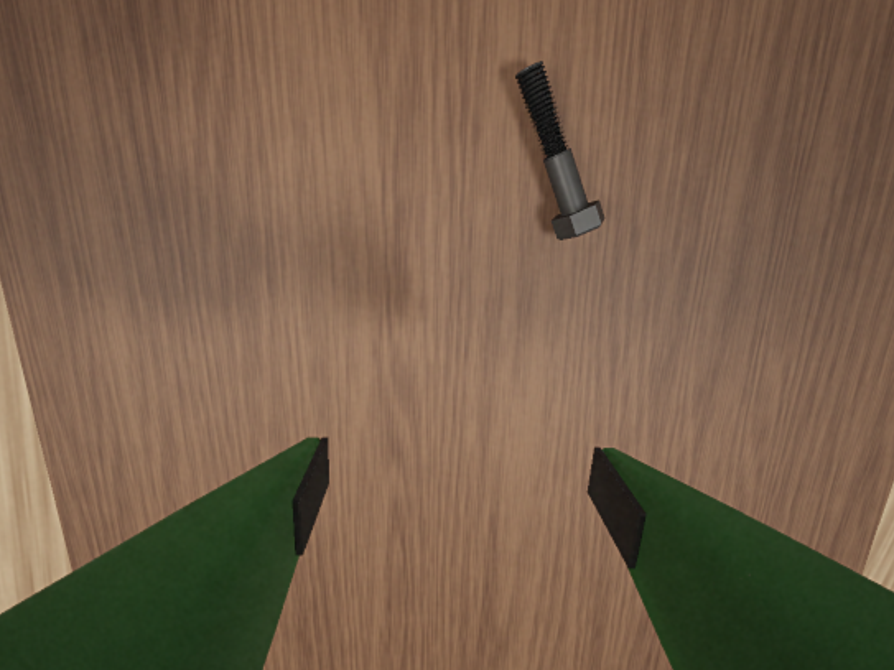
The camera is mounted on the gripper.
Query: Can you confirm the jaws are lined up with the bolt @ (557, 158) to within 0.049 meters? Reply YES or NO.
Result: NO
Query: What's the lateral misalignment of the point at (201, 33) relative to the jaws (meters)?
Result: 0.10 meters left
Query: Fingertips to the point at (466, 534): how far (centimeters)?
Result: roughly 15 centimeters
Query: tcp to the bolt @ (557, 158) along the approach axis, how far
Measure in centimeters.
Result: roughly 9 centimeters
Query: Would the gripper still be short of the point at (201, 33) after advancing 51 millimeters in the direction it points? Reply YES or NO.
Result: YES
